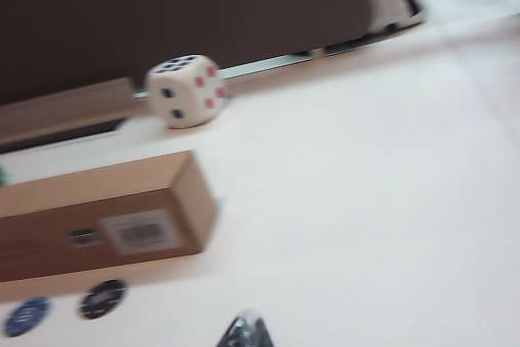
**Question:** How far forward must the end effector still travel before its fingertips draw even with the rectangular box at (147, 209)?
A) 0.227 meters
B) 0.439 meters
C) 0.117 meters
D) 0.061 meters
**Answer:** A) 0.227 meters

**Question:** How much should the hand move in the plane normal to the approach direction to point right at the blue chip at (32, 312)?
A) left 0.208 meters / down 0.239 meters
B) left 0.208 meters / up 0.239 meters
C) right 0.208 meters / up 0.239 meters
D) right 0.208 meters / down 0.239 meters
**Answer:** A) left 0.208 meters / down 0.239 meters

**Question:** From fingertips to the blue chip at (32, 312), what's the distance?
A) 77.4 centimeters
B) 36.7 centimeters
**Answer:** B) 36.7 centimeters

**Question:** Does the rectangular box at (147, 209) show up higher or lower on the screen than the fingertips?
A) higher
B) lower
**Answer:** A) higher

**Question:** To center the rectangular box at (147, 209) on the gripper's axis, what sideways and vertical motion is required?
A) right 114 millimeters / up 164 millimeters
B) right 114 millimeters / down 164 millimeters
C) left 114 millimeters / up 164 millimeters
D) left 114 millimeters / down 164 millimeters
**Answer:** D) left 114 millimeters / down 164 millimeters

